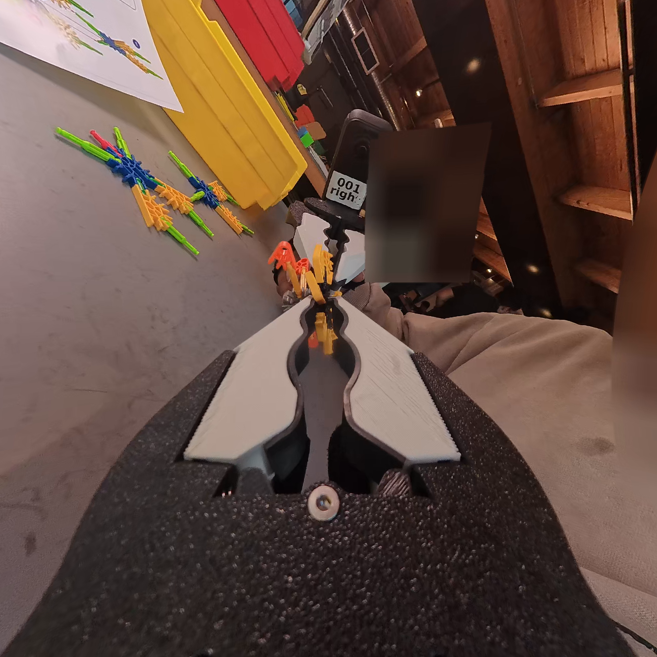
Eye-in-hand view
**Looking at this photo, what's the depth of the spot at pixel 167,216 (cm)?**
22.6

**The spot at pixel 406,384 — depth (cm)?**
8.4

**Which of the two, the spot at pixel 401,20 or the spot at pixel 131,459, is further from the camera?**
spot at pixel 401,20

